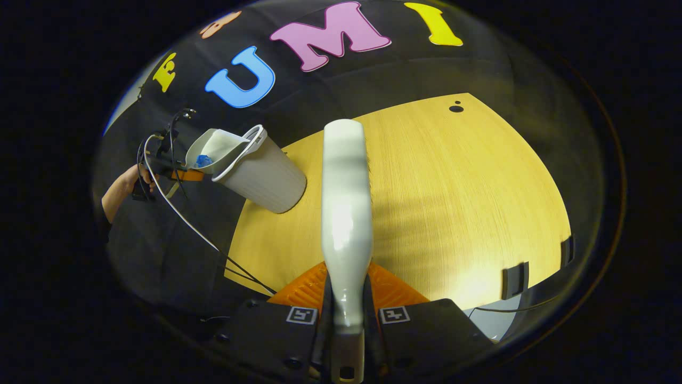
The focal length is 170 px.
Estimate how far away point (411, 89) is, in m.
0.504
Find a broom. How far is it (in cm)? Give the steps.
Position in the image: (345, 213)
Opposite edges: (322, 251), (371, 251)
Span in pixels = 371 - 322 = 49 px
True span ≈ 3.1 cm
Distance from the camera = focal length * true span / span in pixels = 170 * 3.1 / 49 = 10.8 cm
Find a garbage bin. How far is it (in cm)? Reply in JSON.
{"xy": [266, 176], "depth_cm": 42.3}
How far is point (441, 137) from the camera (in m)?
0.390
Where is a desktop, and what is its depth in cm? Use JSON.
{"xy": [452, 202], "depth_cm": 29.1}
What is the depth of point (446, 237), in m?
0.264
